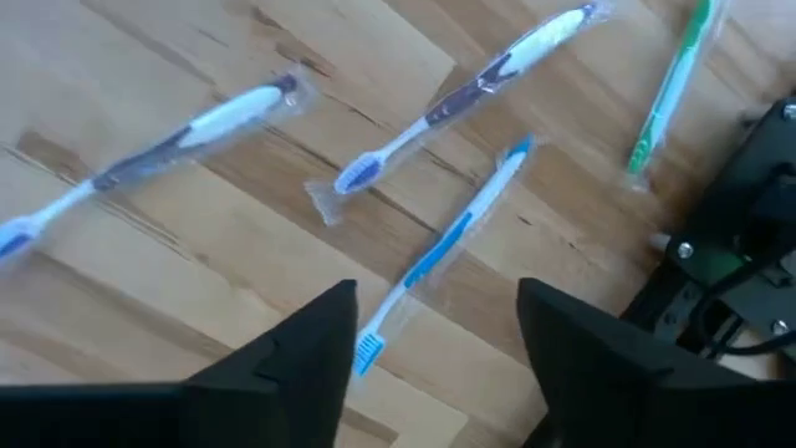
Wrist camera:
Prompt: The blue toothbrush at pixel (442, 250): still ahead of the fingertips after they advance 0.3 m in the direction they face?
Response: No.

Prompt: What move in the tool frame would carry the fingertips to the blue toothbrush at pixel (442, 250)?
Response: Right by 0.011 m; down by 0.050 m; forward by 0.137 m.

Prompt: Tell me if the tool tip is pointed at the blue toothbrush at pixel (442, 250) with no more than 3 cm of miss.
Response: No.

